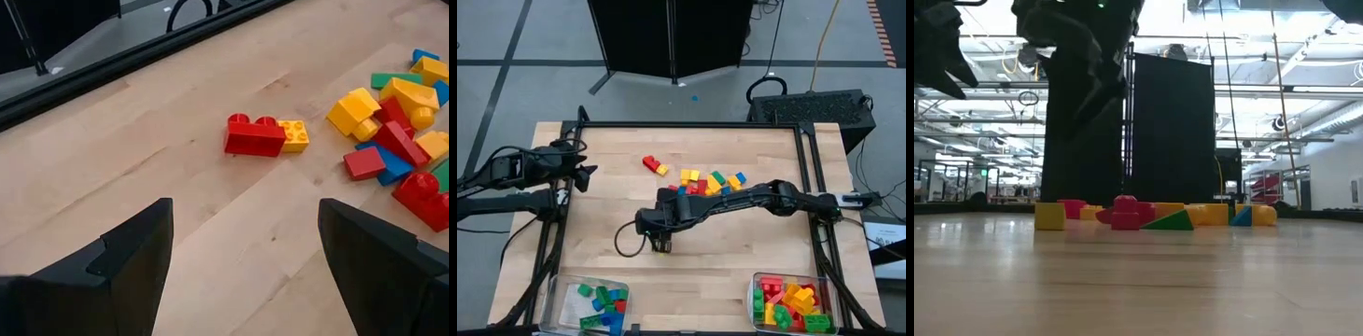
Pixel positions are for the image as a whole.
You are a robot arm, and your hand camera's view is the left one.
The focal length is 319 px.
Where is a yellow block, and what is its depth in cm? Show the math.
Pixel: (295, 136)
Edges: (293, 120), (293, 152)
Apparent size = 152 - 120 = 32 px
Physical size ≈ 3.7 cm
Depth = focal length · physical size / apparent size = 319 · 3.7 / 32 = 36.9 cm
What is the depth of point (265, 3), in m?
0.496
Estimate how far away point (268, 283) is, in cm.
29.7
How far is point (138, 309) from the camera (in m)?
0.072
